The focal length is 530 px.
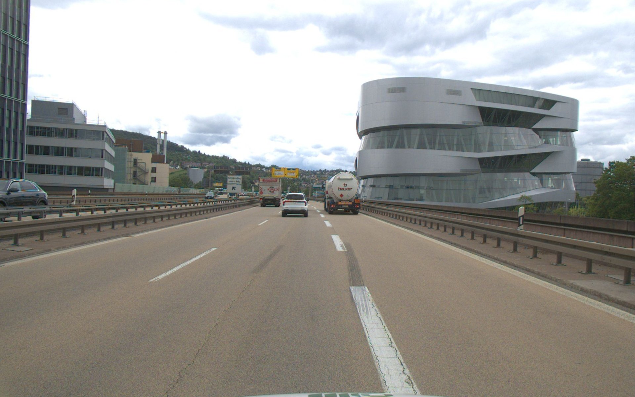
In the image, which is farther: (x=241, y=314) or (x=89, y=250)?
(x=89, y=250)

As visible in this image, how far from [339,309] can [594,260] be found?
6.15 m

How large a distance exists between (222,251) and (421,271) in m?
5.76

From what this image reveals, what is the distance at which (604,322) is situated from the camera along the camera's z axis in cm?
679

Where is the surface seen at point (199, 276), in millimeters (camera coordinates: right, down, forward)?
(-2344, 1471, 10136)

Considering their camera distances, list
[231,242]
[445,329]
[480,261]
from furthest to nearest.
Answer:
[231,242], [480,261], [445,329]

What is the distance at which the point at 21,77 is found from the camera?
259ft

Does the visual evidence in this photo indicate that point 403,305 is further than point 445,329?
Yes

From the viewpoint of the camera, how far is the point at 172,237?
18.5m

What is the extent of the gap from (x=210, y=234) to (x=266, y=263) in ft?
30.3

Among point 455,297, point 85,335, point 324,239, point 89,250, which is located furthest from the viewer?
point 324,239

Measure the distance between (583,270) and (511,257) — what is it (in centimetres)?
239

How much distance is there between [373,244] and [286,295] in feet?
30.7

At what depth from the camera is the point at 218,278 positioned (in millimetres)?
10035

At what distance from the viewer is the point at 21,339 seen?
565 centimetres

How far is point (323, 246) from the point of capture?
53.4 ft

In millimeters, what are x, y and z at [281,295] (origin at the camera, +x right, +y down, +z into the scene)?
(-640, 1497, 8378)

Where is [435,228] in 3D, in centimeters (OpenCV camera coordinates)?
(520, 147, 2465)

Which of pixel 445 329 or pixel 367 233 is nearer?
pixel 445 329

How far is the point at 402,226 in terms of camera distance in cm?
2758

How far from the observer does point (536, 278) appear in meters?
10.4

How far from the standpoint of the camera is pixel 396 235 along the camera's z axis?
70.4ft

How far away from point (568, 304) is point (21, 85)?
87446 mm
